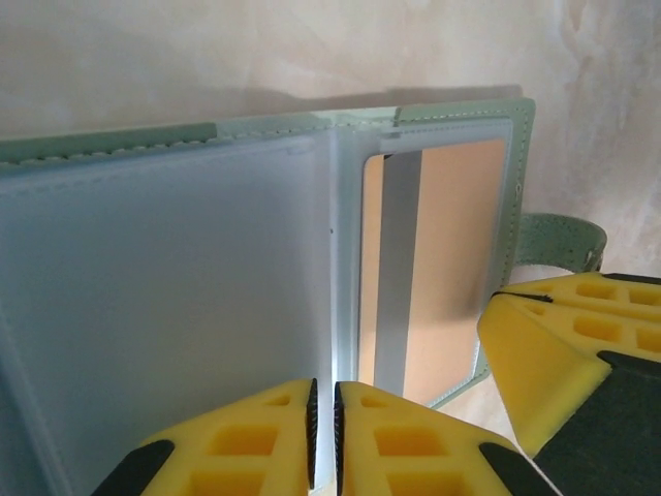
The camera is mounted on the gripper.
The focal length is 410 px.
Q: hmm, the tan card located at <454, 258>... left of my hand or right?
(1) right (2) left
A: 1
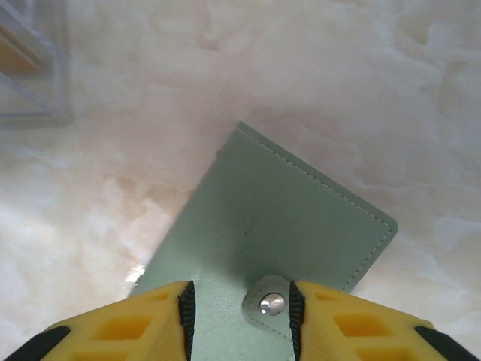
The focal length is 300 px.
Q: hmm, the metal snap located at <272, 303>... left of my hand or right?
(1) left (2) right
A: 2
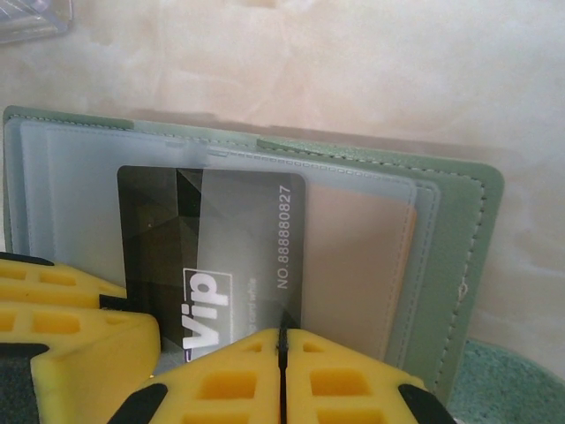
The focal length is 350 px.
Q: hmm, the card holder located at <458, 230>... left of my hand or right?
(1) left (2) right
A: 2
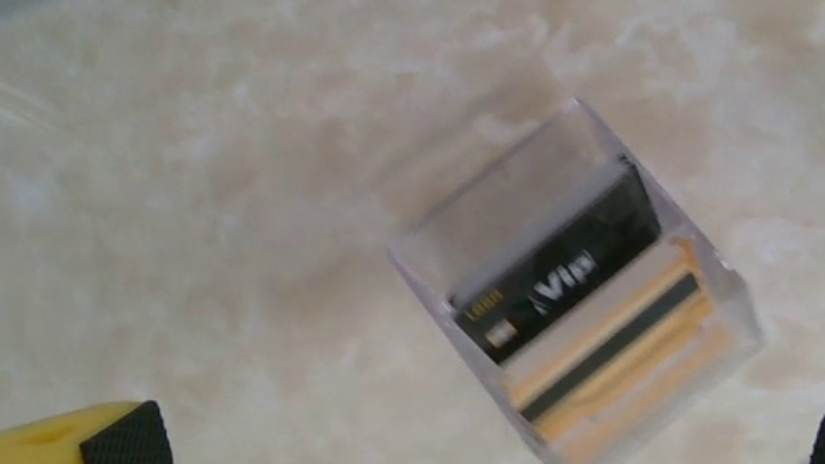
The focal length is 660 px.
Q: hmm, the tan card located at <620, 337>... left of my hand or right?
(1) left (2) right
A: 2
